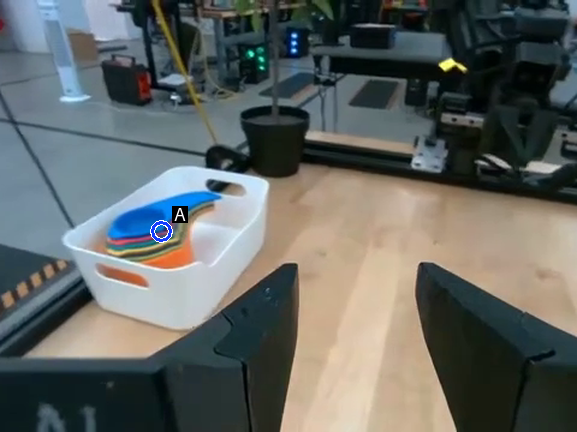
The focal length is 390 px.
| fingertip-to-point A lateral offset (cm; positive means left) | 16.8 |
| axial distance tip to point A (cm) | 26.0 |
